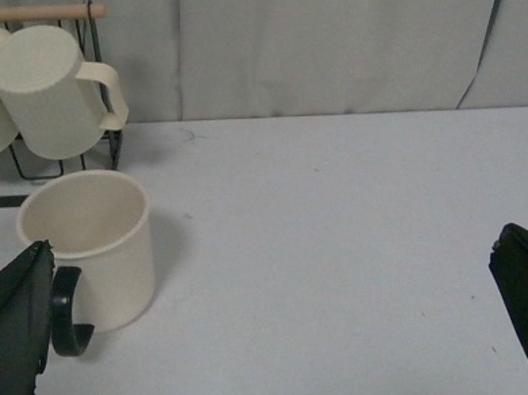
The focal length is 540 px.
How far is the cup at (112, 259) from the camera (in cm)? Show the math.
Actual span ~ 11.7 cm
Edge pixels: (58, 179), (145, 306)
Span in the image = sqrt((145 - 58)**2 + (306 - 179)**2) = 154 px
Depth = focal length * actual span / span in the image = 540 * 11.7 / 154 = 41.0 cm
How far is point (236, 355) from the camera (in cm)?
37.4
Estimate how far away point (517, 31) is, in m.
0.577
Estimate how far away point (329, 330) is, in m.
0.390
